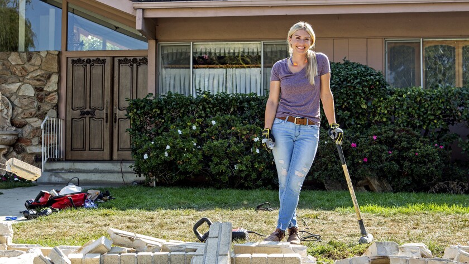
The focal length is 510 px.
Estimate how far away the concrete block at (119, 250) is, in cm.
348.8
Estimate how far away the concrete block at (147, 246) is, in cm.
355.3
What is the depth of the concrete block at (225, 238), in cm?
335.7
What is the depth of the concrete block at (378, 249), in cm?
343.0
